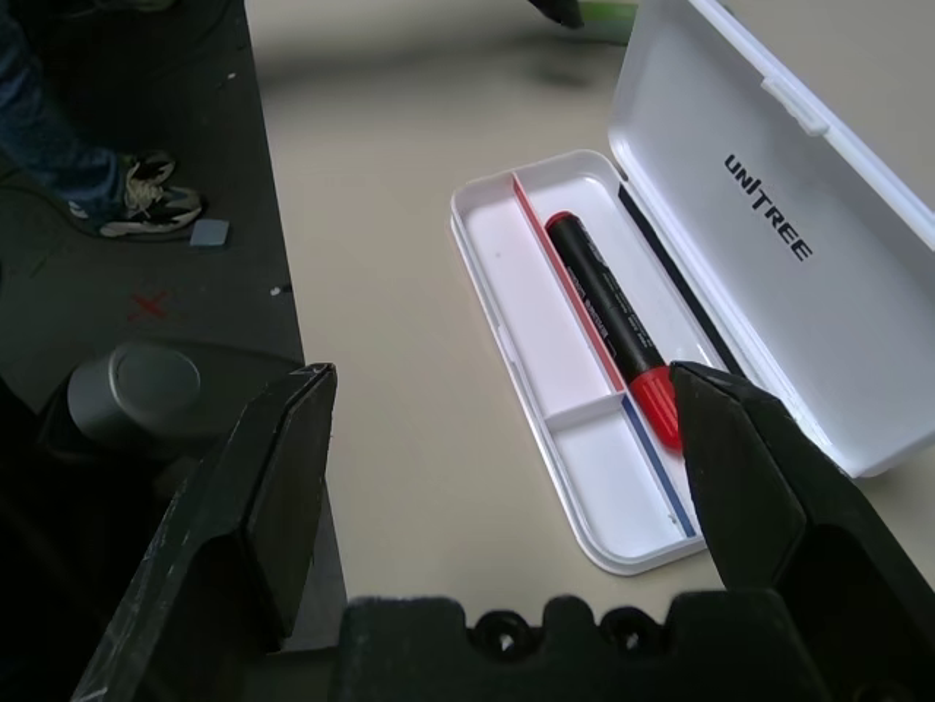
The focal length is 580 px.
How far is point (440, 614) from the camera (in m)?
0.06
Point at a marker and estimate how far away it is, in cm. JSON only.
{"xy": [634, 354], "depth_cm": 23.5}
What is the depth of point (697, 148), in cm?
23.7
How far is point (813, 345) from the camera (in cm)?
20.0
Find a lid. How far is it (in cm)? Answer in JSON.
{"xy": [804, 244], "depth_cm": 19.5}
